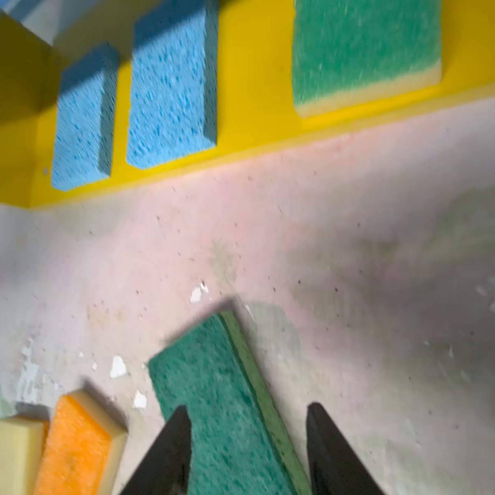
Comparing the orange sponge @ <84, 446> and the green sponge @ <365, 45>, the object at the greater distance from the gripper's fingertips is the orange sponge.
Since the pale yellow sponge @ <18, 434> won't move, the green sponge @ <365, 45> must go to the left in the image to meet it.
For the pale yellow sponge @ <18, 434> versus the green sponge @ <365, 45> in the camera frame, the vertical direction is down.
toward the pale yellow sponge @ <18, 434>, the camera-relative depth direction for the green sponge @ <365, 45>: farther
